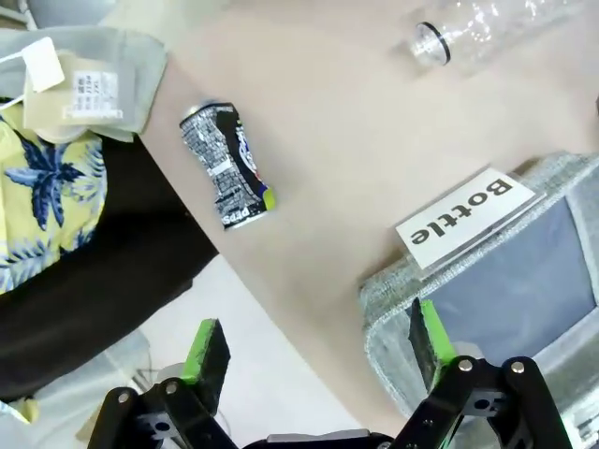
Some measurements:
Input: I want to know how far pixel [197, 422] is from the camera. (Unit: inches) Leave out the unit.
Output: 3
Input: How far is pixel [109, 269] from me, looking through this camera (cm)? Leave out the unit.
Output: 34
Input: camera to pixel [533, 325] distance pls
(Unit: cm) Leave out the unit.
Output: 30
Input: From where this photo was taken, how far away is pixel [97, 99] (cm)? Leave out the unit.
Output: 24
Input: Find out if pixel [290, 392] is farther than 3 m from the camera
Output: No.
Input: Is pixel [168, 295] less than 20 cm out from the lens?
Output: No.
